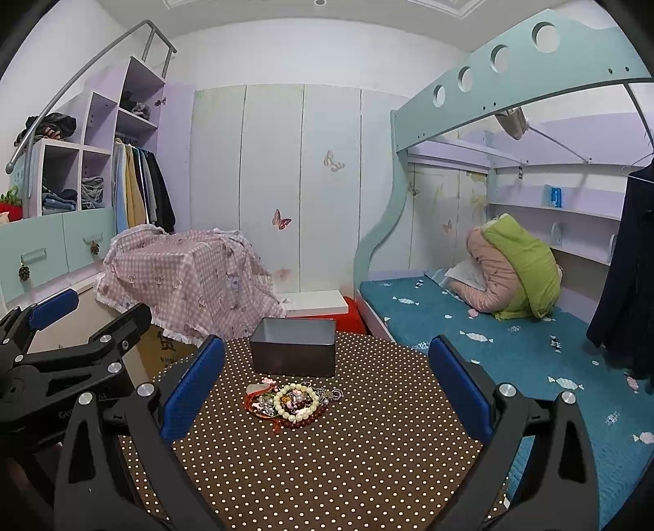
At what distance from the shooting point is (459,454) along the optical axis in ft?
0.70

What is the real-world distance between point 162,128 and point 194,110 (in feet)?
0.83

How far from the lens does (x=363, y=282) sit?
172.5 centimetres

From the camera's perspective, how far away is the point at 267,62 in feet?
4.28

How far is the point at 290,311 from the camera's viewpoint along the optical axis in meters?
1.43

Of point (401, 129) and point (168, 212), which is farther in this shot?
point (401, 129)

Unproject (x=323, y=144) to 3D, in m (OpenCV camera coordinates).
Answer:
(-0.019, -0.791, 1.514)

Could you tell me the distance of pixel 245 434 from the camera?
267 millimetres

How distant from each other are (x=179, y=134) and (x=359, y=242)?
144.4 centimetres

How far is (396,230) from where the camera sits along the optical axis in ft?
5.59

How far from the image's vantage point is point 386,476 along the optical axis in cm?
20.3

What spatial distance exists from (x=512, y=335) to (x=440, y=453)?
102.4 centimetres

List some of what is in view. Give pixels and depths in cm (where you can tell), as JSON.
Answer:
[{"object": "round dotted table", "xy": [348, 449], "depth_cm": 24.9}, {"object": "open grey metal tin", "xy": [293, 351], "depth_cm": 38.8}, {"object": "pale bead bracelet", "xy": [295, 403]}]

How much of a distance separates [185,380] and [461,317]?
1.34 metres

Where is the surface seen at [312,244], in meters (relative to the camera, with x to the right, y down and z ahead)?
(-0.094, -0.144, 1.665)

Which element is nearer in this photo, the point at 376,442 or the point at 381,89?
the point at 376,442

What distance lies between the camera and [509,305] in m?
1.07

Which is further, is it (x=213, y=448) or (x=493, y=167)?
(x=493, y=167)
